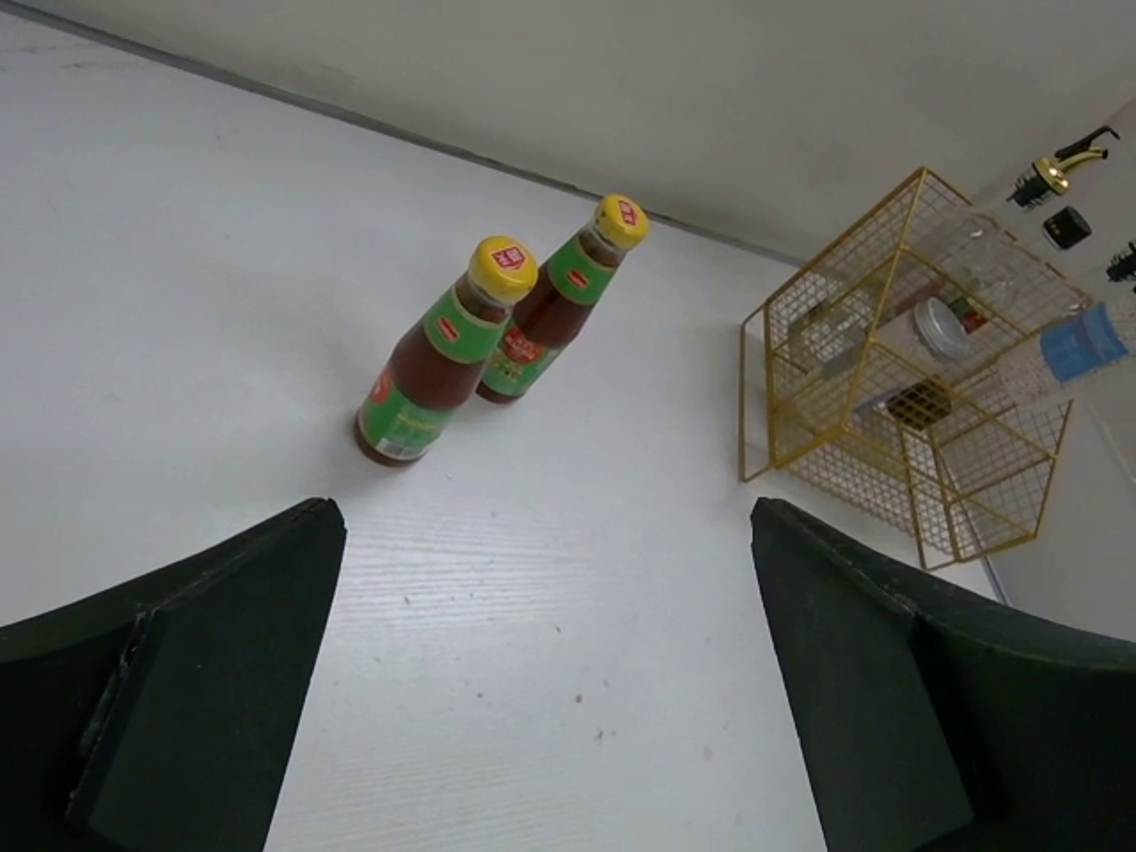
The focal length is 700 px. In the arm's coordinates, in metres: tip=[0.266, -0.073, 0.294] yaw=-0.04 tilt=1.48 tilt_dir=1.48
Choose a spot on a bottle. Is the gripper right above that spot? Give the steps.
Bottle: at (435, 364)
Going straight down, the gripper lands at: (289, 730)
Error right in the image: about 0.020 m
Error up in the image: about 0.171 m
Image right, in the arm's axes = (cos(yaw), sin(yaw)) = (cos(-0.04), sin(-0.04)) = (0.999, -0.040)
Image up, in the arm's axes = (-sin(yaw), cos(yaw)) = (0.040, 0.999)
Move = error right * image right + error up * image up = 0.020 * (0.999, -0.040) + 0.171 * (0.040, 0.999) = (0.027, 0.170) m
New position = tip + move = (0.266, -0.073) + (0.027, 0.170) = (0.293, 0.097) m
Distance to move = sqrt(0.027^2 + 0.170^2) = 0.172 m
Lined up (within 0.02 m)? 0.172 >= 0.02, so no
